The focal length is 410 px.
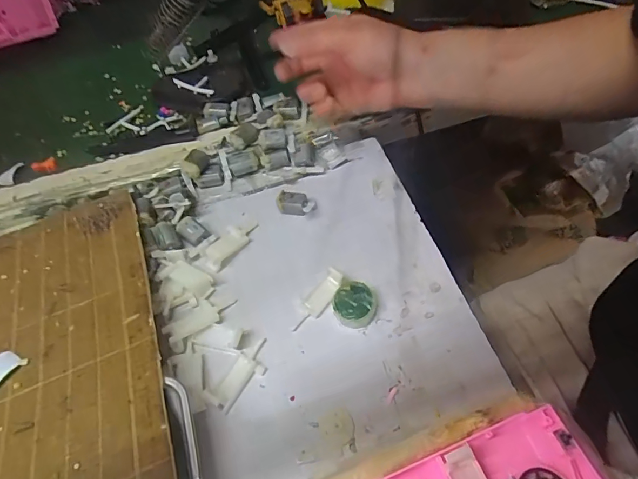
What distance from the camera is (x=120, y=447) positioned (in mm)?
238

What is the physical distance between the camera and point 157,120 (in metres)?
0.478

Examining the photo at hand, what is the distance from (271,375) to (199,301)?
0.088 metres

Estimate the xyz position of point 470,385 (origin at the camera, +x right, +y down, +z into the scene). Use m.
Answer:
(0.106, 0.102, 0.290)

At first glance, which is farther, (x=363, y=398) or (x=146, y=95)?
(x=146, y=95)

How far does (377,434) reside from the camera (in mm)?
278

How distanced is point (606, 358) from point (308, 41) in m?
0.385

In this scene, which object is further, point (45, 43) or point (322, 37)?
point (45, 43)

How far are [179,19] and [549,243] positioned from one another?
2.879 ft

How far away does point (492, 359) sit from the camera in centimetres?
29.8

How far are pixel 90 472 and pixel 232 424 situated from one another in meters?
0.089

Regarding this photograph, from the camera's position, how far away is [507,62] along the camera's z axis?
35.1 centimetres

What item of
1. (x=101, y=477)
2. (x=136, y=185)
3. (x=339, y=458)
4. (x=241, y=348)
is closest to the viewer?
(x=101, y=477)

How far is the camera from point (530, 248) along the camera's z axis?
955 mm

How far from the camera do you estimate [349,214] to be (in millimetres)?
385

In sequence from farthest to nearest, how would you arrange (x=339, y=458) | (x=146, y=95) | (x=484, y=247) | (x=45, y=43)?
(x=484, y=247)
(x=45, y=43)
(x=146, y=95)
(x=339, y=458)

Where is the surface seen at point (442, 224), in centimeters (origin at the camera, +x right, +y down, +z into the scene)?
(28.2, -3.4, 94.2)

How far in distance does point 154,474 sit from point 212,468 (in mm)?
61

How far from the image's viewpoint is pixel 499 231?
37.26 inches

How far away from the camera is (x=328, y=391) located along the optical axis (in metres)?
0.299

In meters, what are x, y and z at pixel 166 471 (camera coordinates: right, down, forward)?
(-0.082, 0.125, 0.222)

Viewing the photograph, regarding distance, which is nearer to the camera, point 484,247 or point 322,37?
point 322,37

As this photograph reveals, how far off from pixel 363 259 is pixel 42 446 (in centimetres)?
25.3
